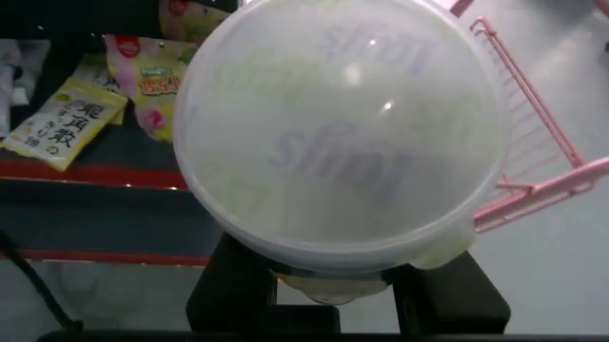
[request] Tell me the distance from the viewpoint to pixel column 511, row 241. Measure in cm. Format: JSON
[reply] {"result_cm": 127.6}
[request] Checking: how far is pixel column 545, row 282 from pixel column 553, row 295? Measure in cm. Format: JSON
[reply] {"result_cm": 4.9}
[request] What's the 3D distance pixel column 54, row 222 to pixel column 495, row 246? Measure in cm. Format: JSON
[reply] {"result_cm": 152.8}
[request] Camera distance of pixel column 54, row 222? Measure in cm. Format: JSON
[reply] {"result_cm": 89.0}
[request] Which one is farther, camera-wise: pixel column 545, row 282 or pixel column 25, row 118? Format: JSON
[reply] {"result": "pixel column 545, row 282"}
[request] Guess how far pixel column 495, row 246 is from the lens. Measure in cm. Format: JSON
[reply] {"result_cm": 125.2}
[request] Distance of pixel column 59, row 82 from camera < 30 centimeters? Format: JSON
[reply] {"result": false}
